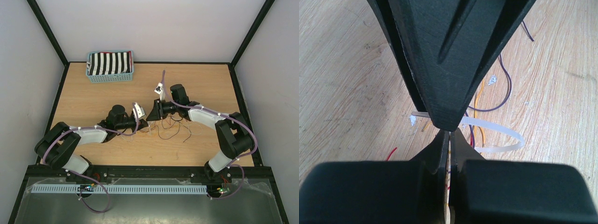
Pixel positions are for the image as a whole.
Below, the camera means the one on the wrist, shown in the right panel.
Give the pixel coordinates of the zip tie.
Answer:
[492,126]

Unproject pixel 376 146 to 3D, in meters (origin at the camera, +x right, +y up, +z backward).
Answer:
(-0.084, -0.040, -0.223)

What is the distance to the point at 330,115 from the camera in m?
0.235

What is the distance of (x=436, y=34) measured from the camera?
0.062m

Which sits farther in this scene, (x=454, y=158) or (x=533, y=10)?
(x=533, y=10)

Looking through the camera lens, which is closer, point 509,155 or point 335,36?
point 509,155

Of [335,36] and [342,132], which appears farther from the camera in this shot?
[335,36]

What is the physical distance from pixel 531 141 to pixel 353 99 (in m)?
0.227

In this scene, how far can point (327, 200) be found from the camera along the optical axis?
0.100 ft

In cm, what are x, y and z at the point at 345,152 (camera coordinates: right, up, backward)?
(-11.9, -4.7, -22.0)

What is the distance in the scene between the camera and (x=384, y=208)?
0.030 metres

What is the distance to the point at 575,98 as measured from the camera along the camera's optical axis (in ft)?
0.811

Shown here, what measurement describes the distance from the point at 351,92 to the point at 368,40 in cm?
8.5

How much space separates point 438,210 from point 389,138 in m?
0.173

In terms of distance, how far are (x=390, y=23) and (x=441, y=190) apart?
3.44 inches

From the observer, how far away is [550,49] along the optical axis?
0.899 feet

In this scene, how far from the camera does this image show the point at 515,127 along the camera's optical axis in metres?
0.233

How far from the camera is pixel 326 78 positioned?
0.254 metres
